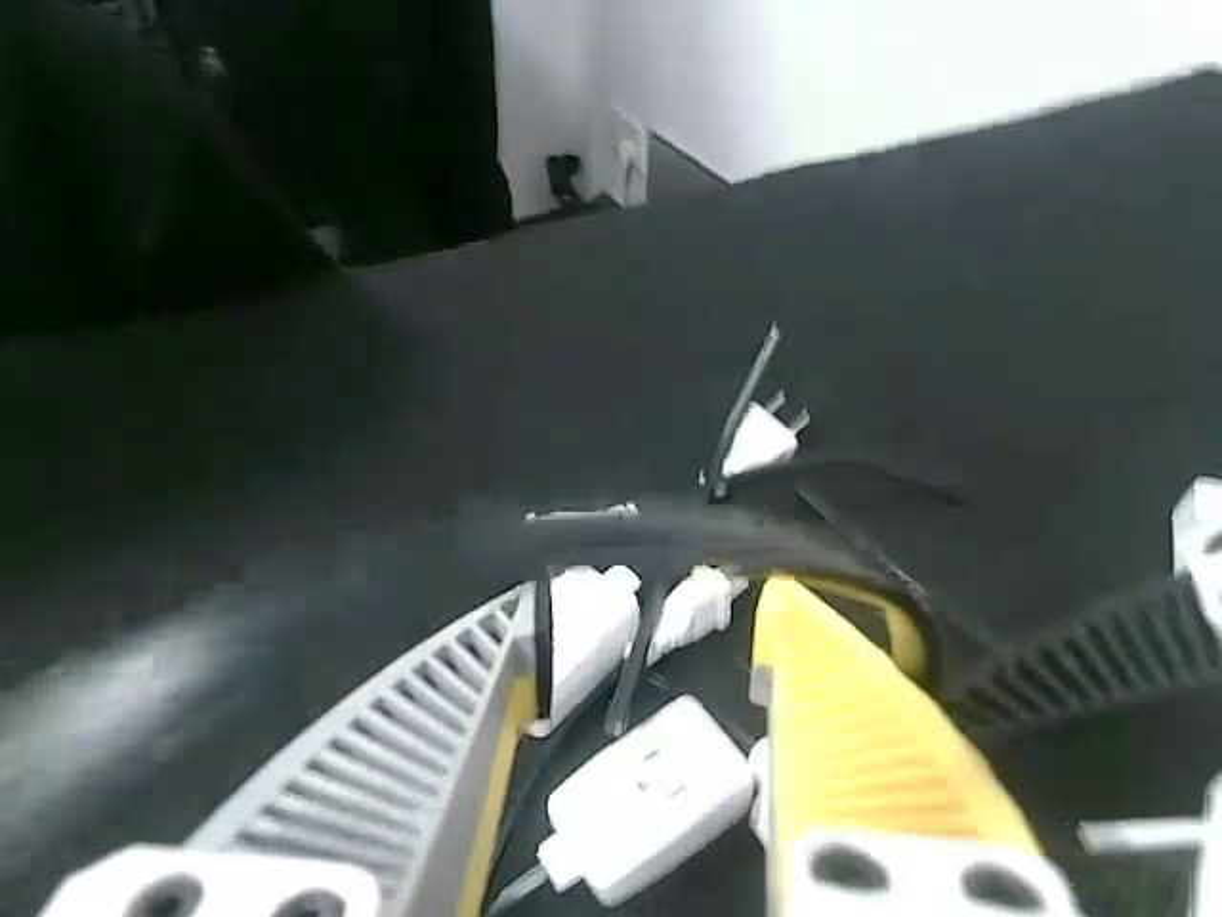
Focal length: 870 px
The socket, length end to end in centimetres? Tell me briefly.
My estimate is 5.8 centimeters.
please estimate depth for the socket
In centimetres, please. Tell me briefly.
About 22.3 centimeters.
